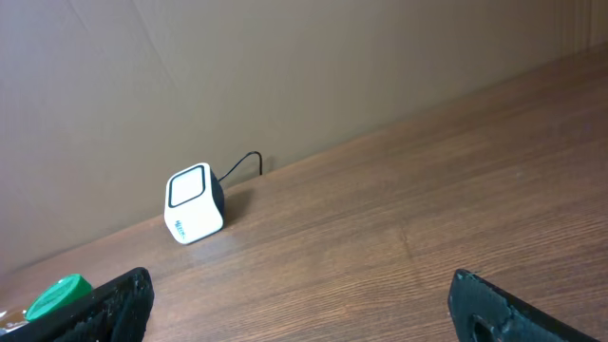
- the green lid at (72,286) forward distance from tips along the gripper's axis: 20.8 cm
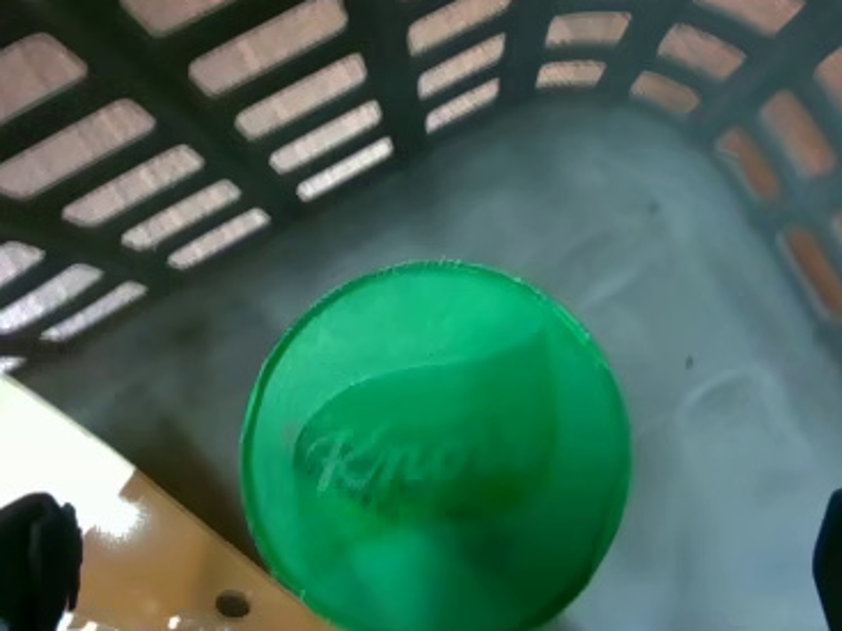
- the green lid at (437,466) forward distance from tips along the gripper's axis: 2.6 cm
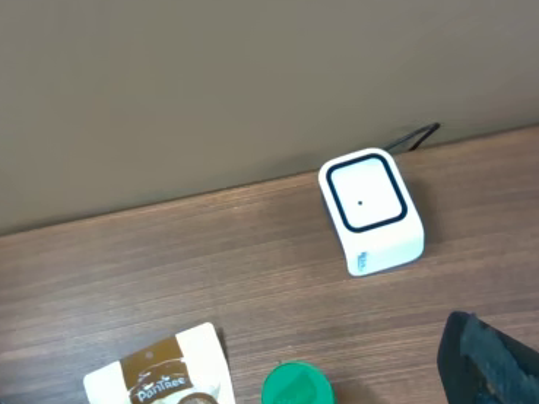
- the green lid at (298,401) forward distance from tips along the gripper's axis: 21.8 cm
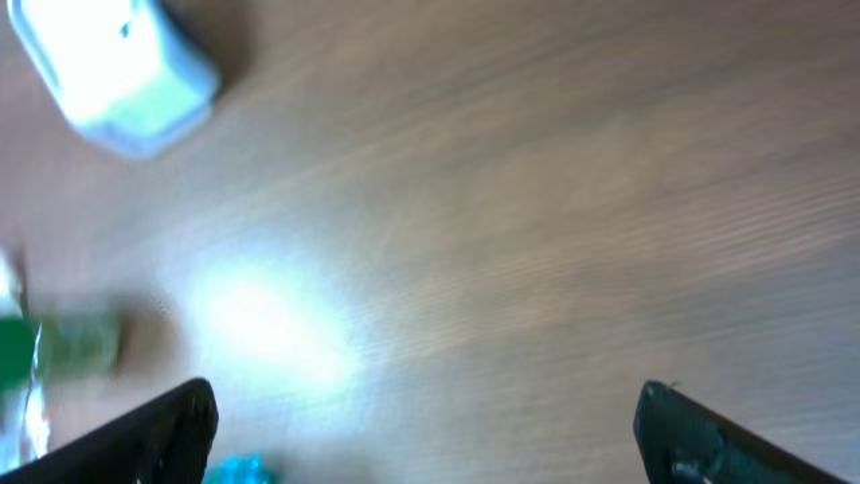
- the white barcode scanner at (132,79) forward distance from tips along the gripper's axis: 24.4 cm
